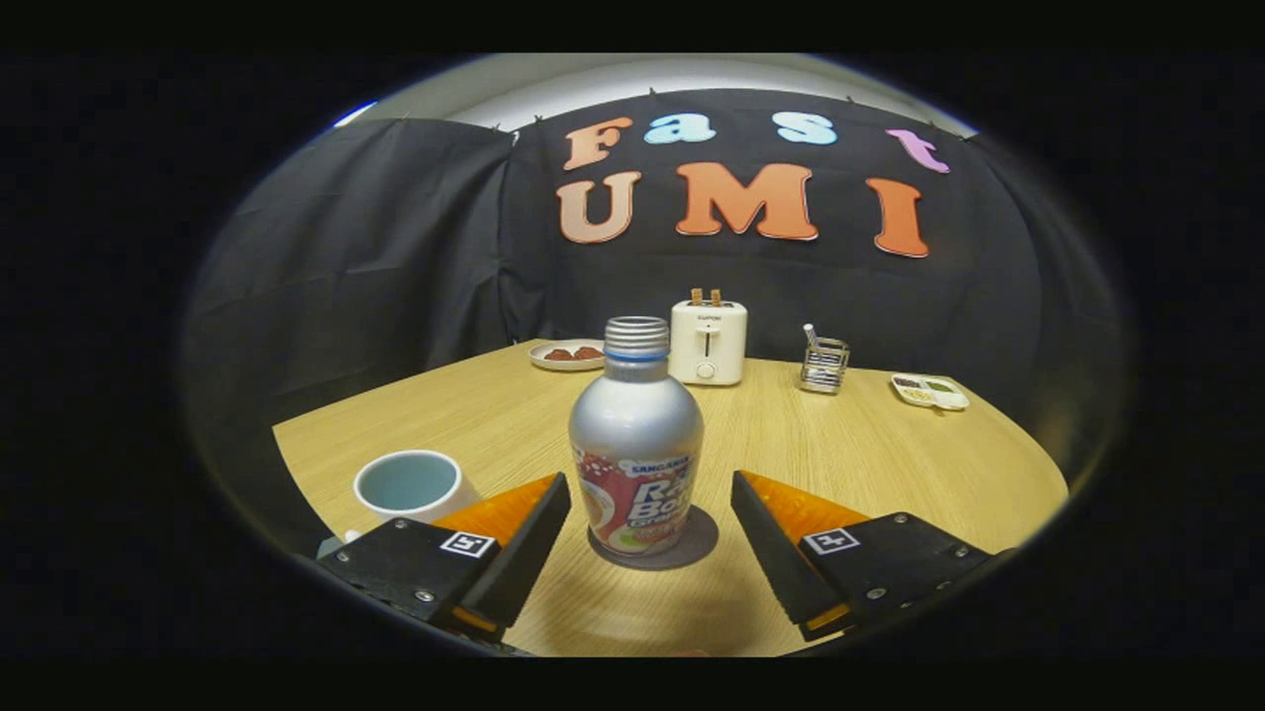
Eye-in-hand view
Prompt: What's the depth of the white cup in this frame?
[A] 8.9 centimetres [B] 28.4 centimetres [C] 15.9 centimetres
Response: [C] 15.9 centimetres

Prompt: How far back from the lens is the white toaster?
[A] 59.5 centimetres [B] 110.9 centimetres
Response: [A] 59.5 centimetres

Prompt: how wide would u say the silver bottle is
[A] 6.8 centimetres [B] 2.8 centimetres [C] 4.4 centimetres [D] 10.5 centimetres
Response: [A] 6.8 centimetres

Prompt: Which of the wooden table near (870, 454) or the dark round coaster is the shorter distance from the camera?
[A] the wooden table [B] the dark round coaster
Response: [B] the dark round coaster

Prompt: How far away does the silver bottle sit from the point where this was shot?
[A] 14.5 centimetres [B] 9.9 centimetres
Response: [A] 14.5 centimetres

